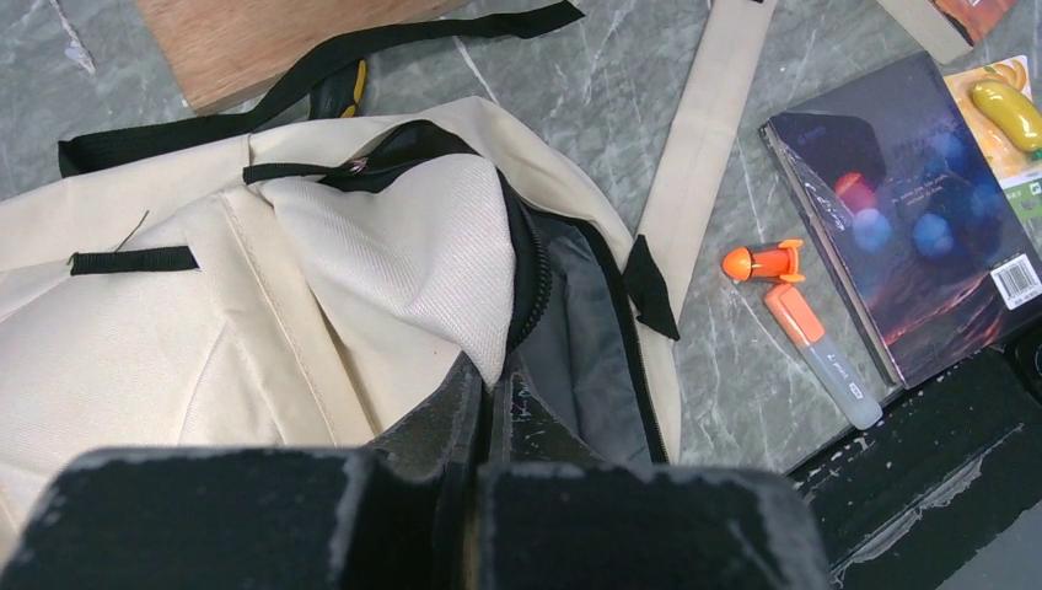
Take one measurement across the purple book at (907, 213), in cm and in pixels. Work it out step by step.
Actual size ~ 21.6 cm
Edge pixels: (842, 88), (978, 349)
Size in the image = sqrt((978 - 842)**2 + (349 - 88)**2) = 294 px
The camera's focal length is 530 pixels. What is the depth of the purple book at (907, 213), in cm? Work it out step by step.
Depth = focal length * actual size / size in the image = 530 * 21.6 / 294 = 38.9 cm
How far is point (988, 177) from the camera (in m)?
0.398
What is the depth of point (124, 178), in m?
0.275
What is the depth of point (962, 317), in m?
0.382
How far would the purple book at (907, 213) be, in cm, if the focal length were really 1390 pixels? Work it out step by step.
Depth = focal length * actual size / size in the image = 1390 * 21.6 / 294 = 102.1 cm
